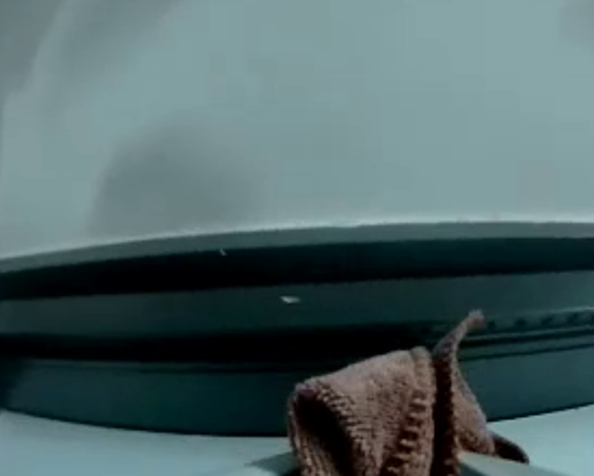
**does the surface at (517, 191) sit closer to the lens than the surface at (435, 314) does**
No.

**I'd like the distance from the camera to the surface at (290, 163). (in millimetres)**
Approx. 208 millimetres.

**Depth to the surface at (519, 204), please. (in millimetres)**
Approx. 184 millimetres.

**What is the depth value of the surface at (368, 163)? (in millimetres)**
Approx. 199 millimetres.

**From where this photo was taken, how far away is the surface at (420, 35)? (in millimetres)**
Approx. 167 millimetres.

**Length of the straight line joining the surface at (521, 87) and the surface at (517, 191)? (in millimetres)**
Approx. 68 millimetres.

